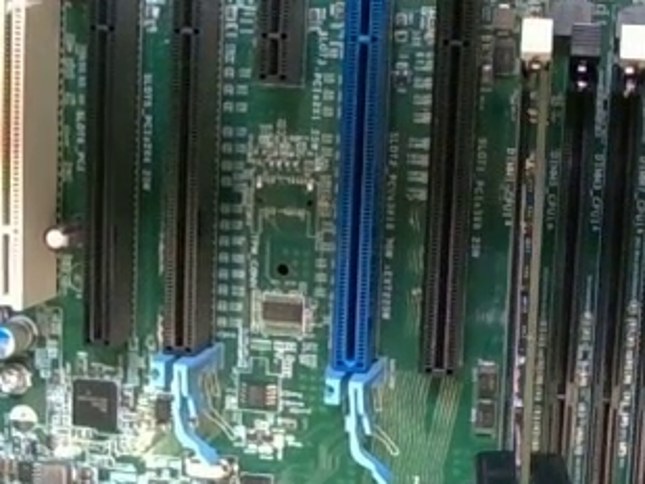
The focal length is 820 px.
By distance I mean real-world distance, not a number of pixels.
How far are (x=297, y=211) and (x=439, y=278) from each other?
3.8 centimetres

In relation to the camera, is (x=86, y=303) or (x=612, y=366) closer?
(x=612, y=366)

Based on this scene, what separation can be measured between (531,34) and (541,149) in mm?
28

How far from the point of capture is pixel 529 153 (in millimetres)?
184

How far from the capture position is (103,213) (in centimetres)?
20.6

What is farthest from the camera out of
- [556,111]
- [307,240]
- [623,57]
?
[307,240]

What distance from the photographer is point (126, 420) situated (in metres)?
0.222

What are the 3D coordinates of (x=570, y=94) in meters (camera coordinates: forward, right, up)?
(0.177, 0.056, 0.033)

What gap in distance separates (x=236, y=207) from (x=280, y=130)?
22mm

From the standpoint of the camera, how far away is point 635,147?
17.6 centimetres

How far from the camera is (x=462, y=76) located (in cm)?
18.0

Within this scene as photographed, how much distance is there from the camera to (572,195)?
182mm

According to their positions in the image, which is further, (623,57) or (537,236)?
(537,236)

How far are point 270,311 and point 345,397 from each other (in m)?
0.029

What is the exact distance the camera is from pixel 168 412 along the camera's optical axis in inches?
8.57

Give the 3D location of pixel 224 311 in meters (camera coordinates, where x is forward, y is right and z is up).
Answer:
(0.211, -0.023, -0.017)

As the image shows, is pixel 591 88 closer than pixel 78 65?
Yes

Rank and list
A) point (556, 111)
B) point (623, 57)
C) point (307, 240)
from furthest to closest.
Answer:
point (307, 240) > point (556, 111) > point (623, 57)

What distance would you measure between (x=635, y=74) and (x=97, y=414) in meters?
0.156

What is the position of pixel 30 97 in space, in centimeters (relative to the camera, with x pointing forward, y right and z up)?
(20.1, -6.7, 3.4)

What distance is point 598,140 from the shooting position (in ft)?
0.590

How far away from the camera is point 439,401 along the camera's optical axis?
0.656 ft
